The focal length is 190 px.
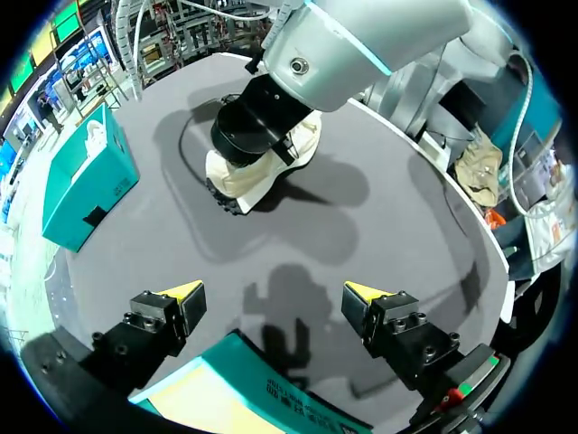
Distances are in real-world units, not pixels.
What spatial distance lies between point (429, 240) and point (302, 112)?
0.364 meters

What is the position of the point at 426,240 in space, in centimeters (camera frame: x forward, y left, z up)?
(32.1, -30.5, -5.0)

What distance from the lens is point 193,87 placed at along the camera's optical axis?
0.538 m

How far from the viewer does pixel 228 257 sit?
0.305m

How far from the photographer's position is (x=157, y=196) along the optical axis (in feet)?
1.140

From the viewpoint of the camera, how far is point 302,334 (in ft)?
0.842

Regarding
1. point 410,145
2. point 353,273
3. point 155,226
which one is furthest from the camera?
point 410,145

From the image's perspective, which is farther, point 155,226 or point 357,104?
point 357,104

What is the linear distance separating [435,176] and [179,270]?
644 mm

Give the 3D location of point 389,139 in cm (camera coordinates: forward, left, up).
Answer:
(43.5, -29.1, 21.0)

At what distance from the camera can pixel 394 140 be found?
0.435 meters

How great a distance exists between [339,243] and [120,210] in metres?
0.486

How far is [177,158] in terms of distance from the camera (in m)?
0.388

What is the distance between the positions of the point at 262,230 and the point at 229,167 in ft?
0.392

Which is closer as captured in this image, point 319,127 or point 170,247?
point 170,247

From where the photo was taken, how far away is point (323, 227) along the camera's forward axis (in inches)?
12.95

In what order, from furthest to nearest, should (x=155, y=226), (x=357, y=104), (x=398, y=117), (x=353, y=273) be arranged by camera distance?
1. (x=398, y=117)
2. (x=357, y=104)
3. (x=155, y=226)
4. (x=353, y=273)

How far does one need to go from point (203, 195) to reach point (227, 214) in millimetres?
67

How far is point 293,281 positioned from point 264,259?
0.058m

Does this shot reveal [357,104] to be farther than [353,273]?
Yes

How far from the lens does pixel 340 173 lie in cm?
37.8

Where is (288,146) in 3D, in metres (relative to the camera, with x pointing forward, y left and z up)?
(0.251, -0.007, 0.096)

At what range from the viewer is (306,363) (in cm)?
23.6
